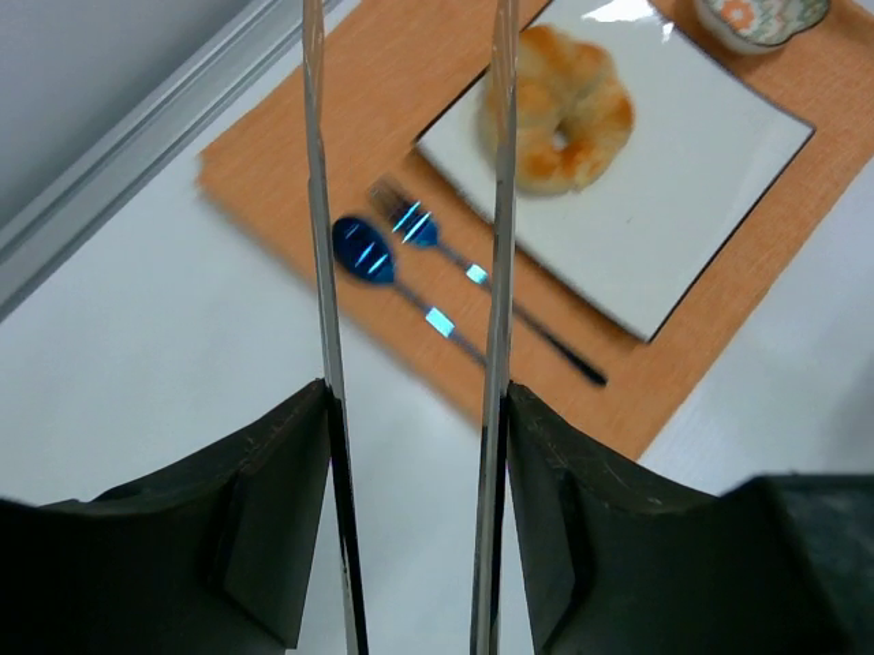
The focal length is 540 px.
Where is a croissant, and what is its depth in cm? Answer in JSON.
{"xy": [575, 115], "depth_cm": 36.5}
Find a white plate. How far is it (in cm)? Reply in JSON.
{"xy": [630, 242], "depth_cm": 37.8}
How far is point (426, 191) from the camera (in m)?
0.375
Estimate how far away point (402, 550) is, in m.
0.359
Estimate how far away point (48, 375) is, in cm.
34.6
